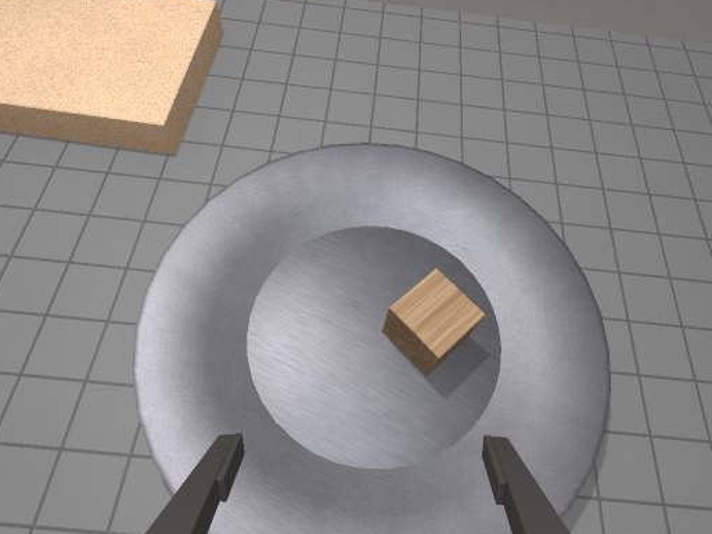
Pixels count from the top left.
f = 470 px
| the box at pixel (79, 64) z distance from camera | 34.2 cm |
| point (33, 208) behind point (39, 447) (depth) | 6.9 cm |
| sensor-to-plate at pixel (342, 394) distance | 26.7 cm |
| true distance the box at pixel (79, 64) to point (39, 447) | 26.0 cm |
| closer to camera (the cube at pixel (431, 321) vs point (262, 132)) | The cube at pixel (431, 321) |
| distant one of point (690, 432), point (626, 115) | Point (626, 115) |
| point (478, 527) camera depth | 22.6 cm |
| point (369, 202) camera distance | 32.6 cm |
